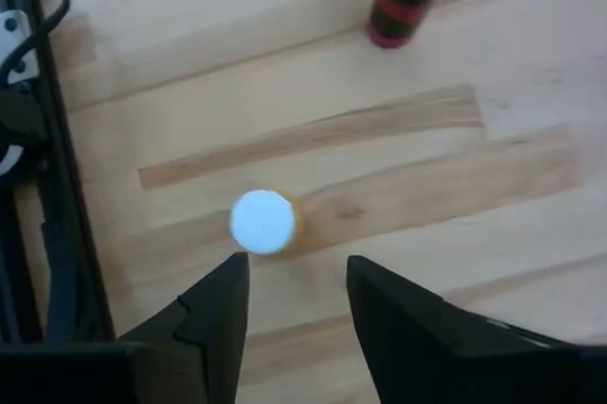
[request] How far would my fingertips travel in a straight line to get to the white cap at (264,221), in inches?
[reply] My estimate: 2 in.
